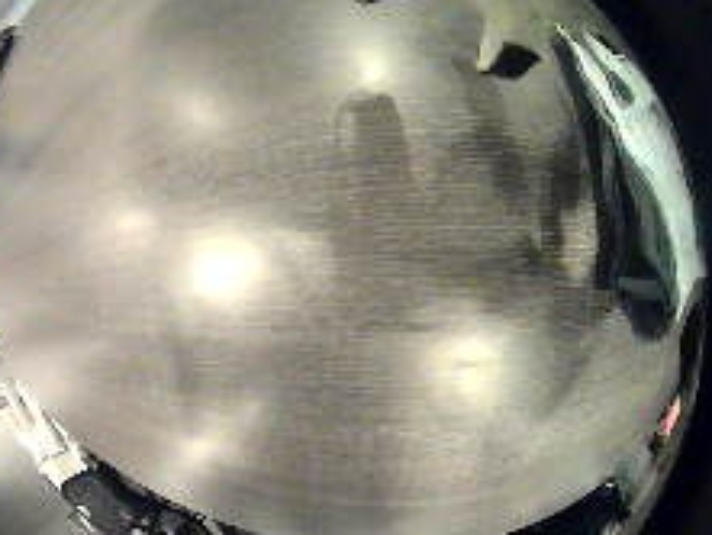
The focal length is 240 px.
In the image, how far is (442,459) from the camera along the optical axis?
0.115 m

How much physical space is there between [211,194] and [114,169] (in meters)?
0.076

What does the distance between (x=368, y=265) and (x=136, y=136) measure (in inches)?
5.47

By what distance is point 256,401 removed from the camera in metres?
0.109

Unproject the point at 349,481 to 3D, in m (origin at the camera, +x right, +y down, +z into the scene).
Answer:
(0.006, 0.132, 0.118)

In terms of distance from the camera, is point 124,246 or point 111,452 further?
point 111,452

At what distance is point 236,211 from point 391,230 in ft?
0.212

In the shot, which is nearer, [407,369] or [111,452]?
[407,369]

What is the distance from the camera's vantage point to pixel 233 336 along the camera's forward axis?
0.338 ft

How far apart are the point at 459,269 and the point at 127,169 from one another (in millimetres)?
172

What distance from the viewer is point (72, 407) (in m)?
0.122

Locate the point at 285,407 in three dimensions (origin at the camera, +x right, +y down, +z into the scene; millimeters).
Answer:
(-33, 74, 109)

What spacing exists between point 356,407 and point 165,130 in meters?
0.170

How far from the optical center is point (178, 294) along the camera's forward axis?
0.327 feet

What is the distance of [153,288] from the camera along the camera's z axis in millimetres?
99

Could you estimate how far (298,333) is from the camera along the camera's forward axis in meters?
0.103

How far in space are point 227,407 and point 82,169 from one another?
0.621 ft

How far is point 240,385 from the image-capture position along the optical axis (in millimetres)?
108

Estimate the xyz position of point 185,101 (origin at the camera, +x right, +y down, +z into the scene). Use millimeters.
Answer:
(-75, -86, 85)

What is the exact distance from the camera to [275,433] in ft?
0.369
